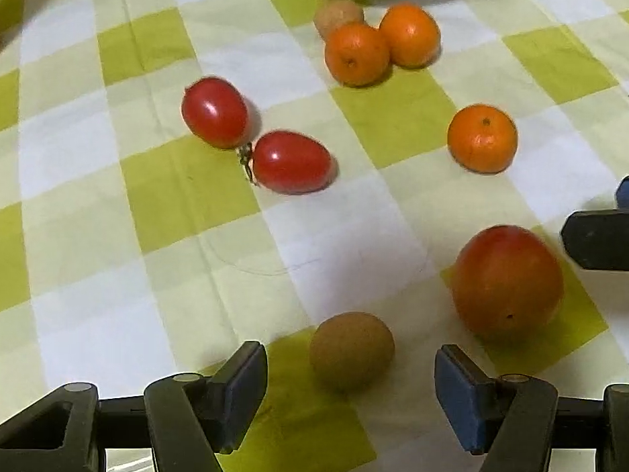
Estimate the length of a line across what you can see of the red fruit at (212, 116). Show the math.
Actual size ≈ 2.8 cm
Edges: (191, 131), (242, 97)
Apparent size = √((242 − 191)² + (131 − 97)²) = 61 px
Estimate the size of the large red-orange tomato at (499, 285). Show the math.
Actual size ≈ 4.1 cm
Edges: (457, 312), (552, 254)
Apparent size = √((552 − 457)² + (312 − 254)²) = 111 px
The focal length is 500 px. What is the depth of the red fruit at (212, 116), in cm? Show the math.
Depth = focal length × actual size ÷ apparent size = 500 × 2.8 ÷ 61 = 23.0 cm
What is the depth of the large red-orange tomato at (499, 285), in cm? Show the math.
Depth = focal length × actual size ÷ apparent size = 500 × 4.1 ÷ 111 = 18.5 cm
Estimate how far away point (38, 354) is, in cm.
17.7
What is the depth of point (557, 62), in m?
0.275
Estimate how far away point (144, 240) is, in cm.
20.7
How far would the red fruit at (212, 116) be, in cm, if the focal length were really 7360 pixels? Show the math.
Depth = focal length × actual size ÷ apparent size = 7360 × 2.8 ÷ 61 = 337.8 cm
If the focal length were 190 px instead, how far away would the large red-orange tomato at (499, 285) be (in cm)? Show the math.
Depth = focal length × actual size ÷ apparent size = 190 × 4.1 ÷ 111 = 7.0 cm
